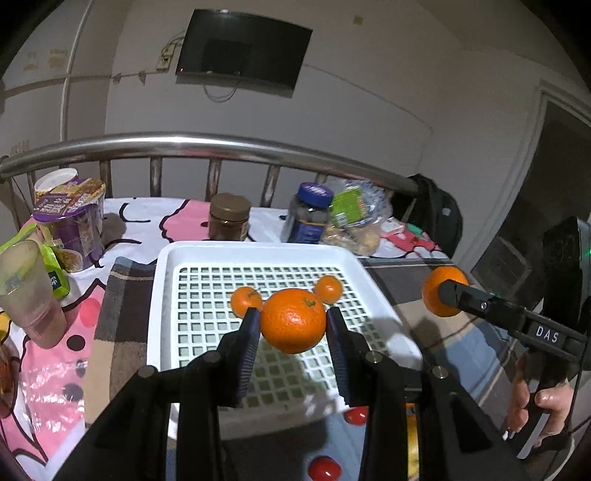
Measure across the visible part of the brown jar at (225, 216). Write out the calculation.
Real size ≈ 6.7 cm
Edge pixels: (209, 215), (248, 219)
Size in the image = √((248 - 209)² + (219 - 215)²) = 39 px
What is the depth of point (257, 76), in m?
1.057
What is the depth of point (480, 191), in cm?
133.3
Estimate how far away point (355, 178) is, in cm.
60.0
